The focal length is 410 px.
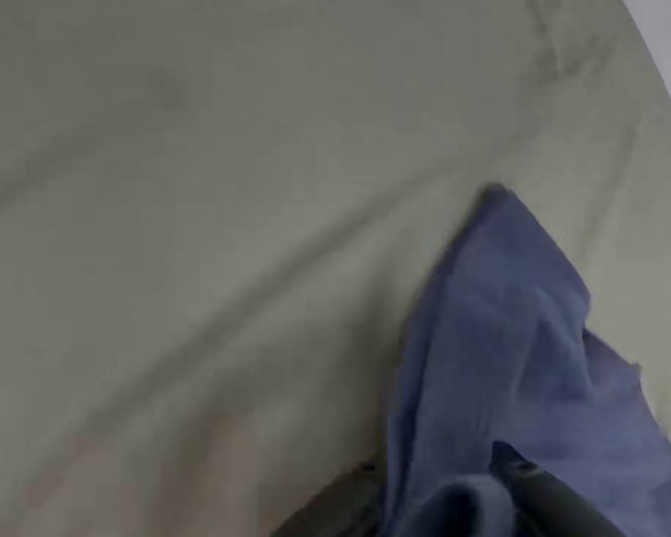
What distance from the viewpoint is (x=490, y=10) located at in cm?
21.7

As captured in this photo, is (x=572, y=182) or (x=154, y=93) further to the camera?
(x=572, y=182)

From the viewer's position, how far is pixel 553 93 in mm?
244

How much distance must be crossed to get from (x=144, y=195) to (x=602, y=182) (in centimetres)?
30.3

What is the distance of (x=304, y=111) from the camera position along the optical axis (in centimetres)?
12.6

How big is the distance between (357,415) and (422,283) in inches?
1.97

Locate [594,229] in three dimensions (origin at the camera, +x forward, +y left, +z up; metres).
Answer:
(0.235, -0.169, 0.027)

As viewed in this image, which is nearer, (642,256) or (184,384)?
(184,384)

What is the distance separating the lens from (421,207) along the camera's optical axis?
147 millimetres

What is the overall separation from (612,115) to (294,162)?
1.202 ft

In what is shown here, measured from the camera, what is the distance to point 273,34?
12.5 centimetres

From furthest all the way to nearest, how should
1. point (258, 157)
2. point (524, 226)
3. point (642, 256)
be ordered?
point (642, 256)
point (524, 226)
point (258, 157)

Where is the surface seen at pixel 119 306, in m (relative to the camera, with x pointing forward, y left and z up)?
(0.089, 0.050, -0.008)

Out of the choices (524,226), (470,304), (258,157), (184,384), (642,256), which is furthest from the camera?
(642,256)

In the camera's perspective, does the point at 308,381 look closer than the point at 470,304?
Yes

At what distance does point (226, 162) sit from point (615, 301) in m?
0.258

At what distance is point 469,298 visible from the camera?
141 millimetres

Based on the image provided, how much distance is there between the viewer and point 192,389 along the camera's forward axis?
0.094 m

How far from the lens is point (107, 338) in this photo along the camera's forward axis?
0.283ft

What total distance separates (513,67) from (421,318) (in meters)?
0.179

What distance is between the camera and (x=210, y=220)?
105mm

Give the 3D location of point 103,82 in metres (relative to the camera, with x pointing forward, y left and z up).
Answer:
(0.093, 0.063, 0.047)

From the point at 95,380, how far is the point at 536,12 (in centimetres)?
36.3
